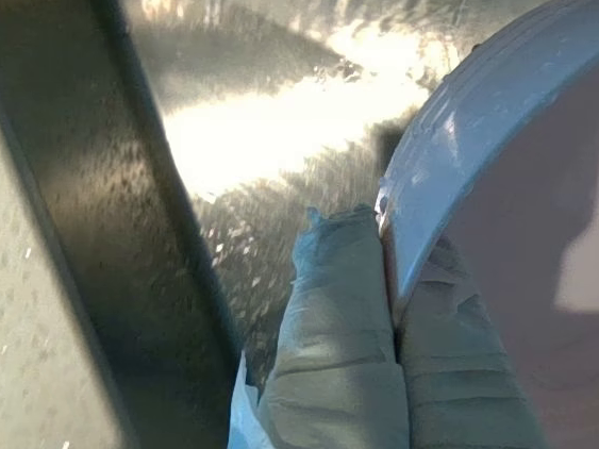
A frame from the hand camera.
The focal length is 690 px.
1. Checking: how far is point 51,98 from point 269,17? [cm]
19.7cm
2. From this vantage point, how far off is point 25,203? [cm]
26.0cm
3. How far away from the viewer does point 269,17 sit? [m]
0.472m
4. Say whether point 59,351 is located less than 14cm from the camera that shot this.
no
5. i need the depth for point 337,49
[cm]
47.4cm
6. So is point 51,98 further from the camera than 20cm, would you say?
yes
